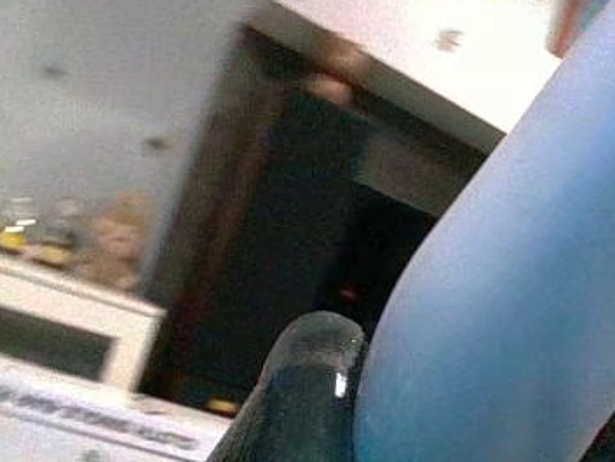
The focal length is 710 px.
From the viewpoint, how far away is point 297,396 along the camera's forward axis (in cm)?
6.8

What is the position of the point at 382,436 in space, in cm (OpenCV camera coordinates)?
(0.7, 1.9, 6.3)

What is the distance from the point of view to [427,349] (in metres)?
0.06

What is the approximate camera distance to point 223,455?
64mm

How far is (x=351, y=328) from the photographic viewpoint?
0.08 meters

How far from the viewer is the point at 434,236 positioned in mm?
66

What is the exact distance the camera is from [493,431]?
5.8 cm

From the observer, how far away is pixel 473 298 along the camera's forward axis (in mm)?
59

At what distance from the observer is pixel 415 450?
0.06 m

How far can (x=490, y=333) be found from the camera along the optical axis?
5.8cm

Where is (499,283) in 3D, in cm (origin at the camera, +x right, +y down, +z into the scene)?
(1.6, 0.4, 5.8)
